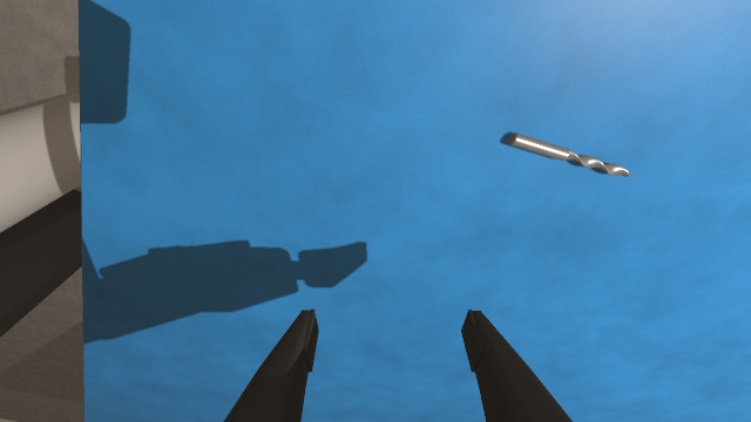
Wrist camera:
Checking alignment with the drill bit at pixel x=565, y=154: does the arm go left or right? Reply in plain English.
To bring the tool in line with the drill bit at pixel x=565, y=154, nudge it right.
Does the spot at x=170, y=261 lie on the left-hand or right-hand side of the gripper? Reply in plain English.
Aligning the TCP with the spot at x=170, y=261 requires a shift to the left.
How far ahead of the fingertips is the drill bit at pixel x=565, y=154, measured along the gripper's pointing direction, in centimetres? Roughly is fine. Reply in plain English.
The approach-axis offset between the TCP and the drill bit at pixel x=565, y=154 is 6cm.
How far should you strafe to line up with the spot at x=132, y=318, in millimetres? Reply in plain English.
To be in line with the spot at x=132, y=318, the fingertips should slide 223mm to the left.
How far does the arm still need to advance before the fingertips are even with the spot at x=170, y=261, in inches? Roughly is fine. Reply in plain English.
The remaining forward travel before the fingers are even with the spot at x=170, y=261 is 3in.
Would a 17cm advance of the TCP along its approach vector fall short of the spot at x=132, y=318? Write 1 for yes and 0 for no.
0
